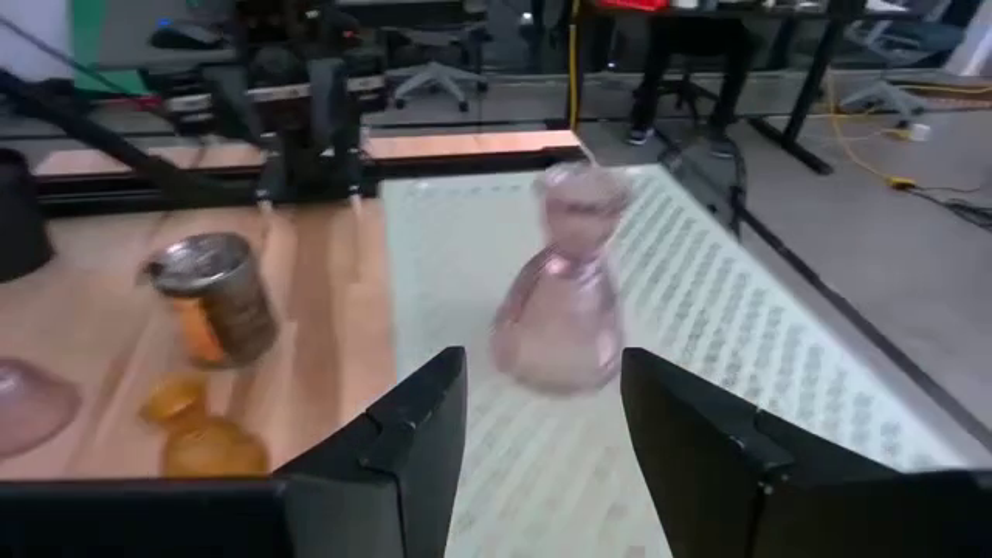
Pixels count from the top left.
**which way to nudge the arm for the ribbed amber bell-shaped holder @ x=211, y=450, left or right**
left

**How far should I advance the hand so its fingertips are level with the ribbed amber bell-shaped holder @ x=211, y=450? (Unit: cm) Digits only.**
16.7

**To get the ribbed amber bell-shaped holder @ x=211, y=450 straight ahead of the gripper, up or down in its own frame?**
down

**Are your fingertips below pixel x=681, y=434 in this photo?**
no

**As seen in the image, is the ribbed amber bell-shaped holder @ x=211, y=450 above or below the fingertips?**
below

